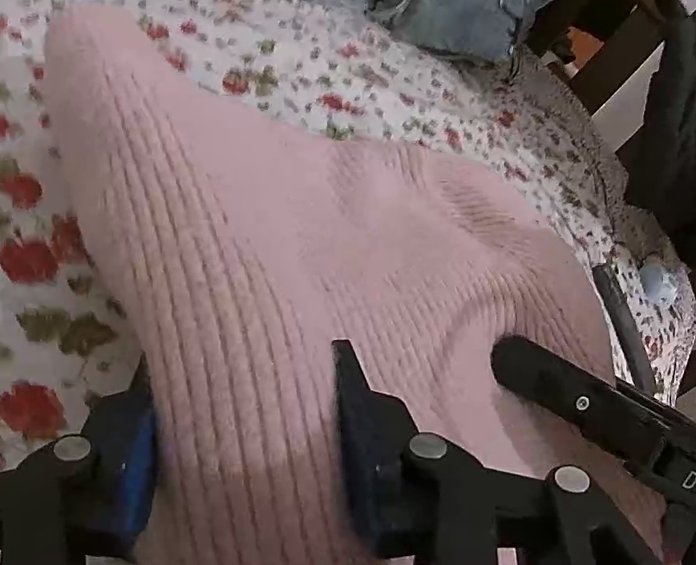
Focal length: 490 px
[request] Depth check: which is nearer the camera, pixel <443, 78> or pixel <280, 525>?
[reply] pixel <280, 525>
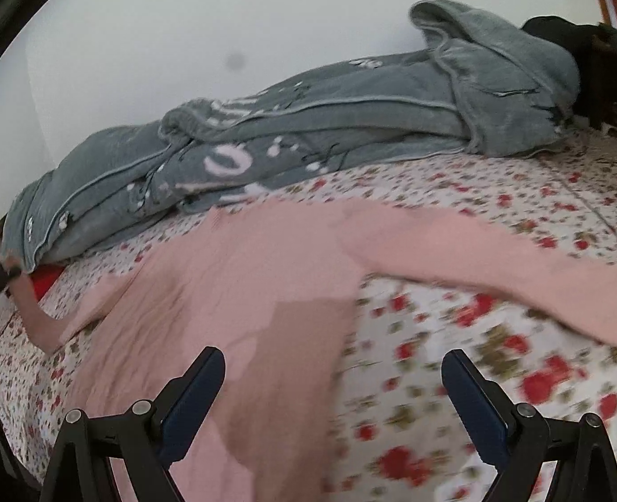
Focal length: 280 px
[request] Depth check: which is nearer the camera, pixel <364, 299> or pixel <523, 149>?
[reply] pixel <364, 299>
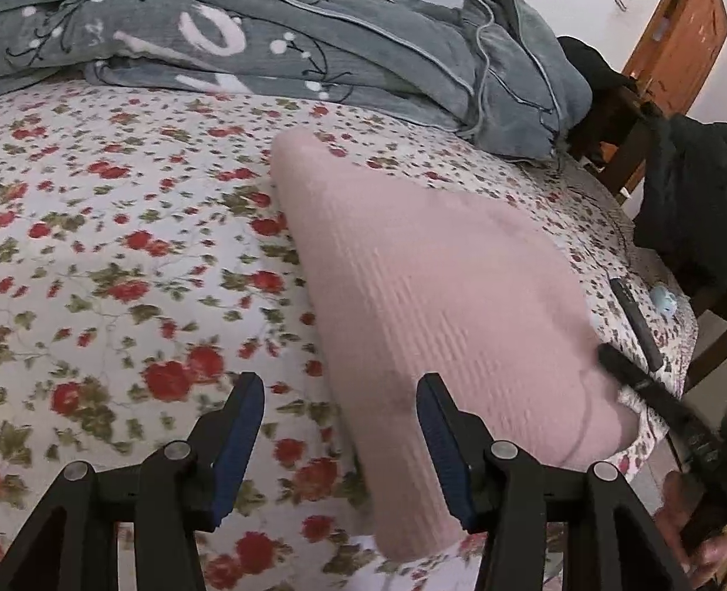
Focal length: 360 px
[request] Depth check: which is nearer the camera, pixel <451, 587> or pixel <413, 401>?
[reply] pixel <413, 401>
